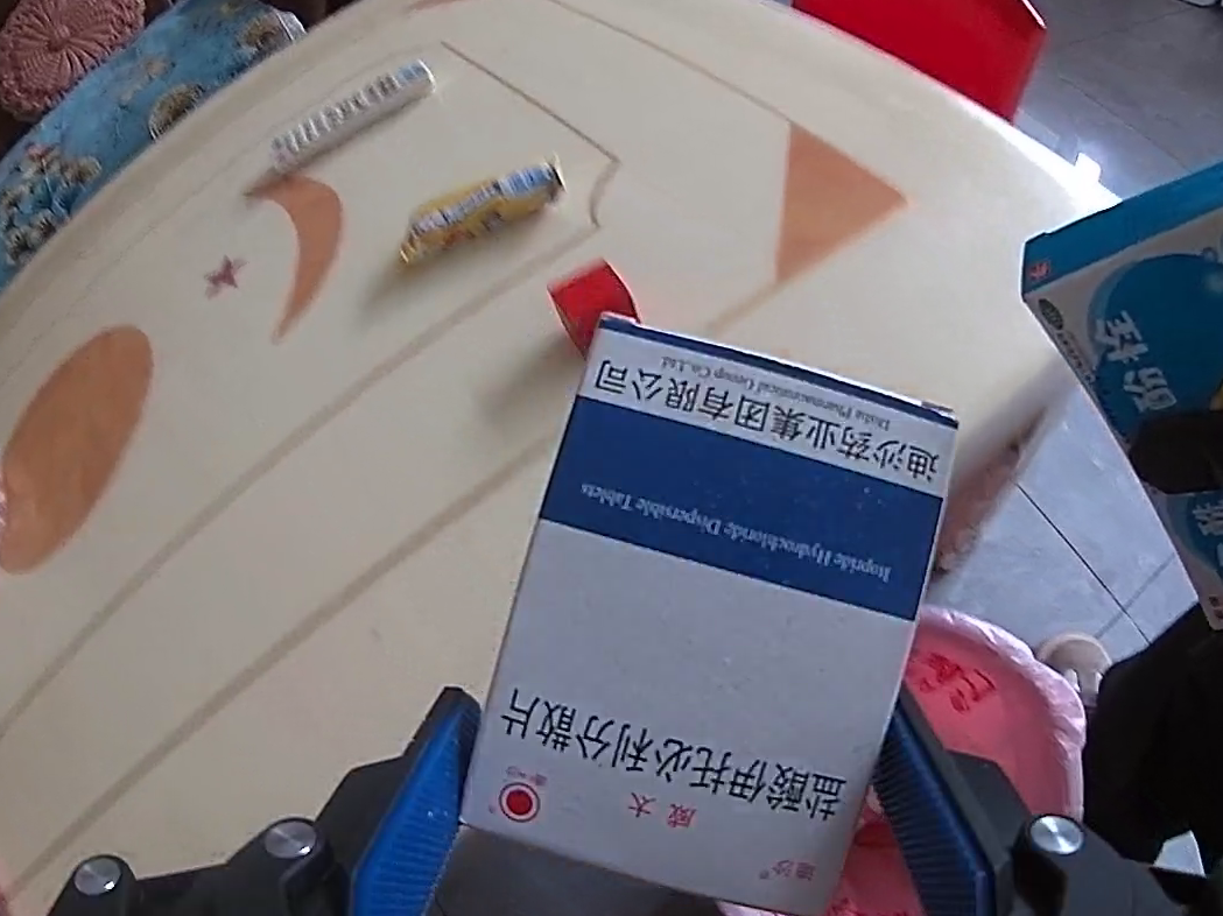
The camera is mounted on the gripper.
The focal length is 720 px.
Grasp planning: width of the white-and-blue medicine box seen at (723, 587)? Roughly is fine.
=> 0.06 m
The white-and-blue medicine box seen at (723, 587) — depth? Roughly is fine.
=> 0.10 m
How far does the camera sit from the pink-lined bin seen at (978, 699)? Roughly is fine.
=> 0.49 m
